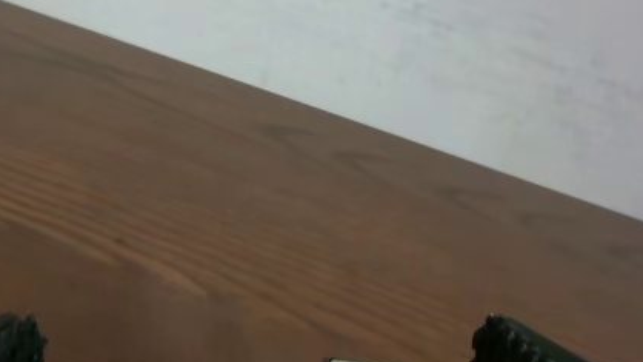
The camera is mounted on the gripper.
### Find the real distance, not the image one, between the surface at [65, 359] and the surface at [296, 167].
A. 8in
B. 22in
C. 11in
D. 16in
C.

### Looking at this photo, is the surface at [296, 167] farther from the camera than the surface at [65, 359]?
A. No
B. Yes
B.

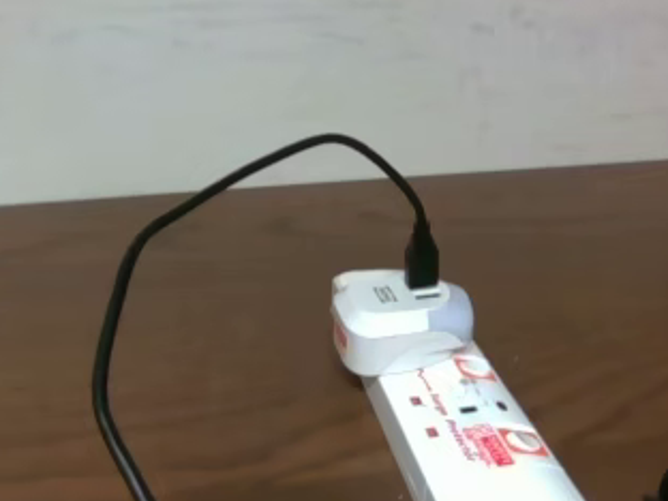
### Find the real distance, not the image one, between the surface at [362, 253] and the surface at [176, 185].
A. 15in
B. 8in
B.

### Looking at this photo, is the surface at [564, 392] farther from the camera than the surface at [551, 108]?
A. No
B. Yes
A.

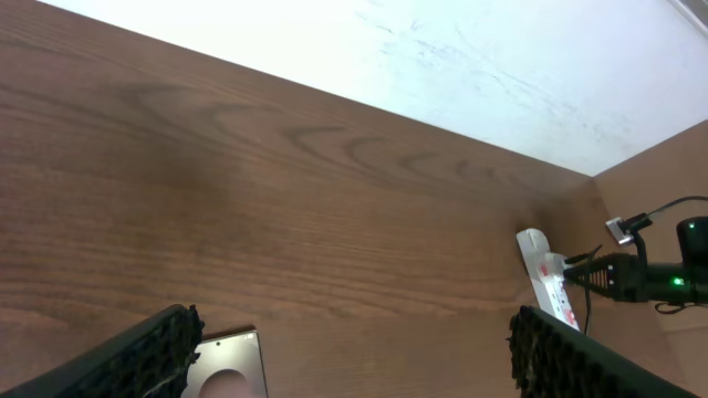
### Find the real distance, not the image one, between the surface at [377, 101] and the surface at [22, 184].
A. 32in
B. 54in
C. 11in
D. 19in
D.

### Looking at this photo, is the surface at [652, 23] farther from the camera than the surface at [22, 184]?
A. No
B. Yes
B.

